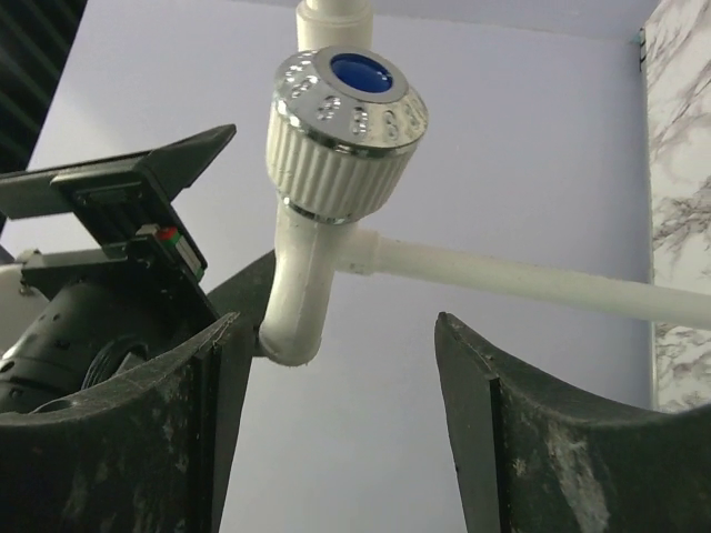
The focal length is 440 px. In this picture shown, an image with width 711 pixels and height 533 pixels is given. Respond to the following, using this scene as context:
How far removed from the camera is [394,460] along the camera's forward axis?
0.538 metres

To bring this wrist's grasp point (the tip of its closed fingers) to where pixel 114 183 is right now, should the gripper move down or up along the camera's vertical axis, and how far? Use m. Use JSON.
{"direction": "up", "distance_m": 0.056}

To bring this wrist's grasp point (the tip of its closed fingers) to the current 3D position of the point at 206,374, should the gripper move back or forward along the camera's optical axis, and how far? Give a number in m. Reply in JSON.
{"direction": "back", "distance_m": 0.043}

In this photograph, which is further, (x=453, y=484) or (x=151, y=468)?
(x=453, y=484)

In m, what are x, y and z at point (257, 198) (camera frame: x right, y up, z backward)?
(-0.149, 0.105, -0.638)

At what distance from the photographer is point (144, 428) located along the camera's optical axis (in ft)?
0.254

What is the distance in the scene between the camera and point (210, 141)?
221 mm

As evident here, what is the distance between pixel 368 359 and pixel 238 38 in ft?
1.879

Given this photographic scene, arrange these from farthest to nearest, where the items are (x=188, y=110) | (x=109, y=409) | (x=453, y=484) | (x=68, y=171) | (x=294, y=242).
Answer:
(x=188, y=110) > (x=453, y=484) > (x=68, y=171) > (x=294, y=242) > (x=109, y=409)

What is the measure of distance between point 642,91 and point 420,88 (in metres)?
0.348

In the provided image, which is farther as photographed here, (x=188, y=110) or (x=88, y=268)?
(x=188, y=110)

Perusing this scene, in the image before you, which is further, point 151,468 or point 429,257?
point 429,257

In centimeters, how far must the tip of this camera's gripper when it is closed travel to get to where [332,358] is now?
43.5

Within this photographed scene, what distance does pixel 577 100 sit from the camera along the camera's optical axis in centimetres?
68.6

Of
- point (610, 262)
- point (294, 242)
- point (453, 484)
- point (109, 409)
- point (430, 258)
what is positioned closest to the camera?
point (109, 409)

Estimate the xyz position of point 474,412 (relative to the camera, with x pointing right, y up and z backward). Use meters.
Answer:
(0.026, -0.033, -0.099)

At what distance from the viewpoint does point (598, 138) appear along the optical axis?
66.6 cm

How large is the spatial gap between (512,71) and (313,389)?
23.03 inches

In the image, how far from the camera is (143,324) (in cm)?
19.9

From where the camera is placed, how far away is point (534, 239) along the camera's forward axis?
0.620 metres

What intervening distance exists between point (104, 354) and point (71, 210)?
70 millimetres

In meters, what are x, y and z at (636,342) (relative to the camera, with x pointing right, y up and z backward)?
(0.371, -0.098, -0.577)

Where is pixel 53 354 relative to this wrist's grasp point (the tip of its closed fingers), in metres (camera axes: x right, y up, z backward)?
(-0.116, -0.015, -0.023)

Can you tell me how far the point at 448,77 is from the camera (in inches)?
27.60

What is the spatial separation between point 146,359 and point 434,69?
667mm

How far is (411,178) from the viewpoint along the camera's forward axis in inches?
25.55

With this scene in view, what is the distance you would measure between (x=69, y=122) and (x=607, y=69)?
34.30 inches
